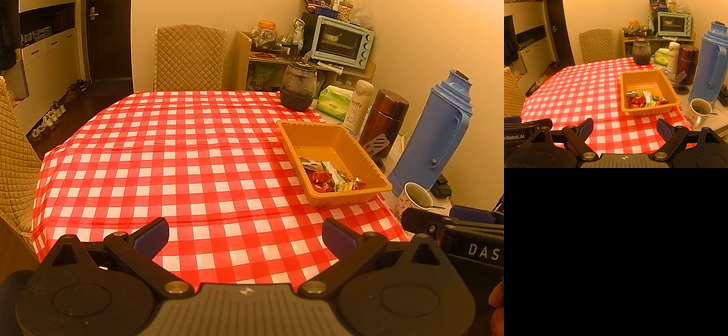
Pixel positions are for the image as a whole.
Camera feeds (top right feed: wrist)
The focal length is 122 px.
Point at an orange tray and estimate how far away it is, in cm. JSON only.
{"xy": [671, 92], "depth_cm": 46.3}
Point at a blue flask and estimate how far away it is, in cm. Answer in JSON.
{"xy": [711, 63], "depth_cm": 32.4}
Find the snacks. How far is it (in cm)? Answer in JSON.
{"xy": [644, 99], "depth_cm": 49.3}
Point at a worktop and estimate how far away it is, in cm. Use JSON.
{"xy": [586, 89], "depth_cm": 63.2}
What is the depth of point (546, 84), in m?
0.723
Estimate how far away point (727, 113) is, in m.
0.401
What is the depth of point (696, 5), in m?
0.968
